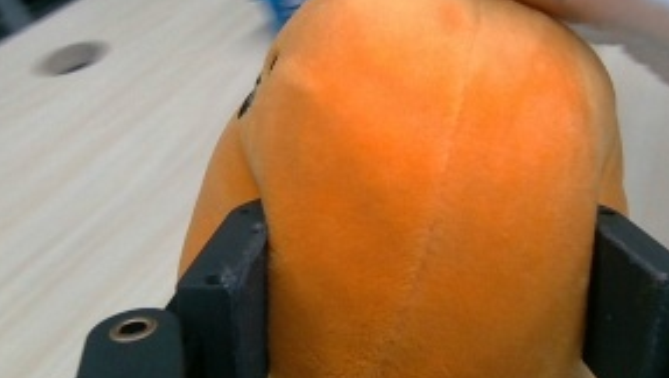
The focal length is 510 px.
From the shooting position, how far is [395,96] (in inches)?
3.10

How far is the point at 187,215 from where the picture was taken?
26.9 cm

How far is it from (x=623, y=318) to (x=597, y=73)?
1.69 inches

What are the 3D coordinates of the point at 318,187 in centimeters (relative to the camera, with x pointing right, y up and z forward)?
(-0.2, 0.0, 8.0)

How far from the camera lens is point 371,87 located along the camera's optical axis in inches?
3.13

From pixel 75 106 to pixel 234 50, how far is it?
11.4 cm

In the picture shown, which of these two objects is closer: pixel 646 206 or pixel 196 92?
pixel 646 206

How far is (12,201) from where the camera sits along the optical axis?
0.298 meters

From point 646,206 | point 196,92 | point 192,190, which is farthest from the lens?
point 196,92

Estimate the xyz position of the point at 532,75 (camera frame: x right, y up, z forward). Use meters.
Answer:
(0.032, 0.018, 0.080)

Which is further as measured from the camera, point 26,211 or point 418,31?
point 26,211

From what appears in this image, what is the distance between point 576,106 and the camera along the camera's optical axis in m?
0.080

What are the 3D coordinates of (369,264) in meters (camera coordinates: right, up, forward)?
(0.005, -0.012, 0.077)

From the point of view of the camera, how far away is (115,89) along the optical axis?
366 mm

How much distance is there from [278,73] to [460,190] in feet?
0.122

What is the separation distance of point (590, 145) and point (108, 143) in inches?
11.96

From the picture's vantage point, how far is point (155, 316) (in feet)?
0.224

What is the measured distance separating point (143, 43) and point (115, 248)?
0.211 m

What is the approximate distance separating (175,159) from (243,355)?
0.247 m

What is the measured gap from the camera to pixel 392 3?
84mm

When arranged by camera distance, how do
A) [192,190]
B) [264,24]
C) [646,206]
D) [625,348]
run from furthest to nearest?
[264,24]
[192,190]
[646,206]
[625,348]

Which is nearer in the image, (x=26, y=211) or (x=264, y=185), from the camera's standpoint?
(x=264, y=185)

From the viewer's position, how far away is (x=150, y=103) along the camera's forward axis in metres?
0.348
